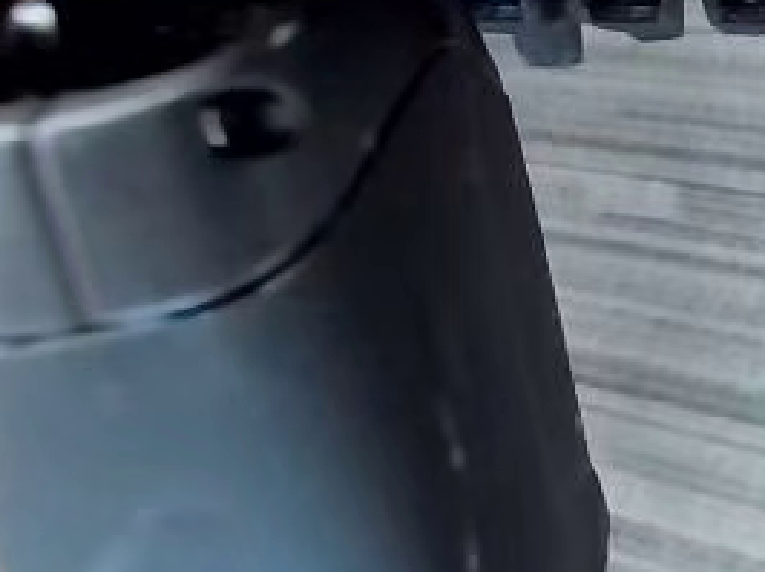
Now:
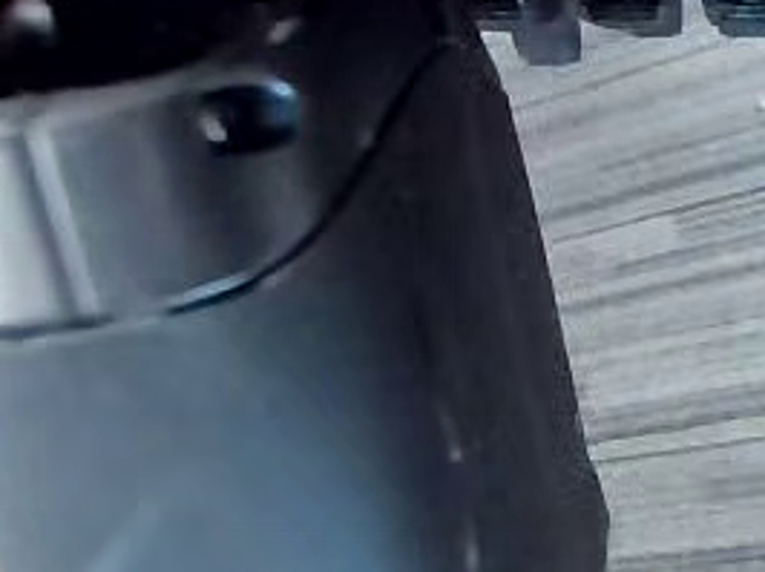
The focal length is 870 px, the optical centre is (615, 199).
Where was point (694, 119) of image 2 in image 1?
[735, 103]
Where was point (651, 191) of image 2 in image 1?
[666, 156]
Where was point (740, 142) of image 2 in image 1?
out of view
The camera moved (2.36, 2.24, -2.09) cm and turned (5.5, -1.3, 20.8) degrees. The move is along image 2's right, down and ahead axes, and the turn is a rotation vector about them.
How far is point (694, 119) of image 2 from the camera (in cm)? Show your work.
In image 1: (735, 103)
Lens distortion: small
Without the rotation = (735, 103) rotated by (-5.5, 1.3, -20.8) degrees = (727, 145)
Shift in x = 727 - 694 = 33 px
Pixels from centre = 727 - 615 = 112 px
Depth = (focal length × move right - pixels from centre × move ahead) / shift = (870 × 2.36 - 112 × (-2.09)) / 33 = (2053.2 - (-234.08)) / 33 = 2287.28 / 33 = 69.3 cm
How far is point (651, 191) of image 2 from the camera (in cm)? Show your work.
In image 1: (666, 156)
Lens distortion: small
Without the rotation = (666, 156) rotated by (-5.5, 1.3, -20.8) degrees = (682, 219)
Shift in x = 682 - 651 = 31 px
Pixels from centre = 682 - 615 = 67 px
Depth = (focal length × move right - pixels from centre × move ahead) / shift = (870 × 2.36 - 67 × (-2.09)) / 31 = (2053.2 - (-140.03)) / 31 = 2193.23 / 31 = 70.7 cm
